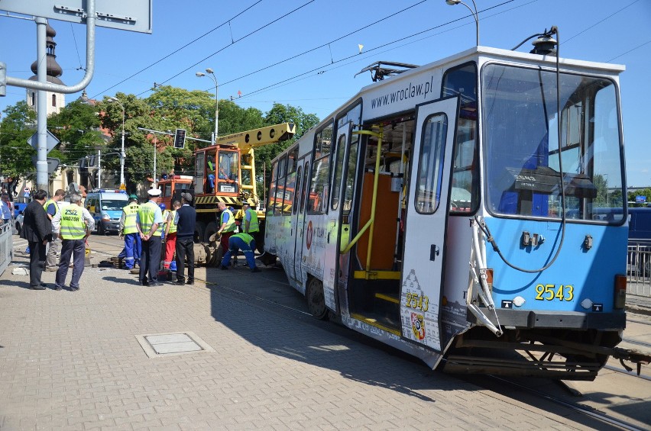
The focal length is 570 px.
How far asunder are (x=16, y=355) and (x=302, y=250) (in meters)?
4.67

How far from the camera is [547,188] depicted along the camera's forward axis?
5.46m

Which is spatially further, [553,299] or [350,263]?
[350,263]

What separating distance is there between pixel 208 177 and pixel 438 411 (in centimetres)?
1681

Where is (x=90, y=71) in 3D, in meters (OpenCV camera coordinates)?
(-2.17, -1.33, 5.30)

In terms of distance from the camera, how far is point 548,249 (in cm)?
535

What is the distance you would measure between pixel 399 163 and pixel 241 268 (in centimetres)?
829

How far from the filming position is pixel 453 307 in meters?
5.32

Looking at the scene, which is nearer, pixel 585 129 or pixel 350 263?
pixel 585 129

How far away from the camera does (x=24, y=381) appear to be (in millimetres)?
5652

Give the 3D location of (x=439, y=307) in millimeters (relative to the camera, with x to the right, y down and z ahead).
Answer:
(1068, 857, 5363)

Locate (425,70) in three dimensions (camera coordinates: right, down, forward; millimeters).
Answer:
(1061, -1534, 6059)

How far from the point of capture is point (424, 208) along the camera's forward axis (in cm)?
583

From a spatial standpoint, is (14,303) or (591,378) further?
(14,303)

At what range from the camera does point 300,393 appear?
18.0ft

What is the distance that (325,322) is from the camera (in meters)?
8.95

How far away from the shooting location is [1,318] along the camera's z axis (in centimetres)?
848

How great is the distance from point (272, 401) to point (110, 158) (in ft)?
177

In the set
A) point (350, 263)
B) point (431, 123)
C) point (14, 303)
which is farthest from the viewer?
point (14, 303)

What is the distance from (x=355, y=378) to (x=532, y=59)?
3671 mm

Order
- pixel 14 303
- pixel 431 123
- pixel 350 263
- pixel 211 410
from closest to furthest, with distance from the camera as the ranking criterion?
pixel 211 410, pixel 431 123, pixel 350 263, pixel 14 303

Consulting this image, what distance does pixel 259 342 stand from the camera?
24.3ft

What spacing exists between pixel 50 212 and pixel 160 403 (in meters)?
9.19
